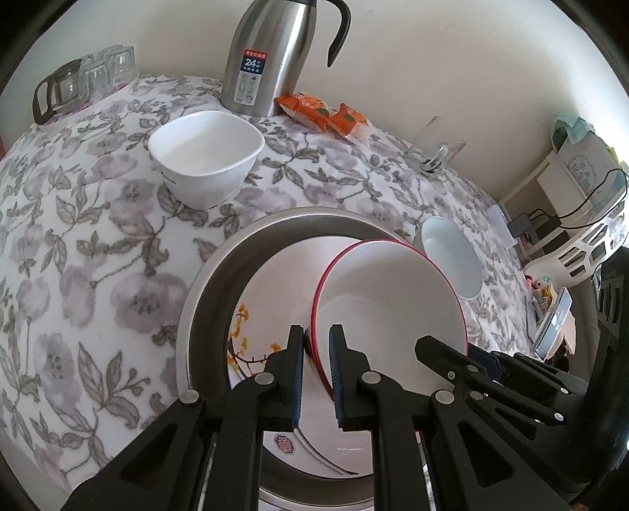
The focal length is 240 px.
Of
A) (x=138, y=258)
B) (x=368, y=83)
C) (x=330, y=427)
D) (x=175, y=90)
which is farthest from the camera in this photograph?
(x=368, y=83)

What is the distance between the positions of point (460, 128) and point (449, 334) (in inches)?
22.53

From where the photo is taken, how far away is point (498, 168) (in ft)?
1.67

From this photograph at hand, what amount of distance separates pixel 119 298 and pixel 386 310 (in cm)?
22.3

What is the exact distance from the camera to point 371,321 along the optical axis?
17.6 centimetres

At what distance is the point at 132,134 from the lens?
0.758 feet

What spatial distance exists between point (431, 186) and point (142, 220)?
46.4cm

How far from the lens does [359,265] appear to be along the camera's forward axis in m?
0.15

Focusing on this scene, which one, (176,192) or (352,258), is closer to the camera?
(352,258)

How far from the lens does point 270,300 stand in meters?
0.16

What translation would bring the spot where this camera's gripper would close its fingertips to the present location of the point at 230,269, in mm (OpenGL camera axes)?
(-52, 35, -14)

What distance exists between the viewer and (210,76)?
365 millimetres

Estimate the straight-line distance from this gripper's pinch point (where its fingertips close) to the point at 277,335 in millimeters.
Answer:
39

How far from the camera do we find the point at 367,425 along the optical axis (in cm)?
6.4

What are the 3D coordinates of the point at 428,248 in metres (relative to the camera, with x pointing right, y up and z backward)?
(0.146, 0.028, -0.282)

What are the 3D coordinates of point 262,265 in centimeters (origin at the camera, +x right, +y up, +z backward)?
(-3.3, 0.3, -15.3)

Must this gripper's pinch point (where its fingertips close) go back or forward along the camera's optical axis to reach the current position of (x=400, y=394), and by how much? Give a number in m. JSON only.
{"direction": "back", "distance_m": 0.063}

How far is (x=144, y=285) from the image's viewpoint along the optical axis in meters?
0.17

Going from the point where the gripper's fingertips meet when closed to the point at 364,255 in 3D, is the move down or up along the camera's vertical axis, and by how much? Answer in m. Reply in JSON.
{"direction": "up", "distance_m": 0.044}

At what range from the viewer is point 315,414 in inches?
5.65

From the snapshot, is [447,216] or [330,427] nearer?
[330,427]

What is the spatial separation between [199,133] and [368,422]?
30.0 cm

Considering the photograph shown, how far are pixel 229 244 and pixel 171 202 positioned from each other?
12.5cm

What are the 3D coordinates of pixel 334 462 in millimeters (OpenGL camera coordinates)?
(14, -125, -121)

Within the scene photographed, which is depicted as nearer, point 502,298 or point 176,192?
point 176,192

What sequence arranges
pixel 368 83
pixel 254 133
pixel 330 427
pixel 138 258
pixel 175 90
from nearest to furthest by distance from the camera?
pixel 330 427, pixel 138 258, pixel 254 133, pixel 175 90, pixel 368 83

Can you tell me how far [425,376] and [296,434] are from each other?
9.4 centimetres
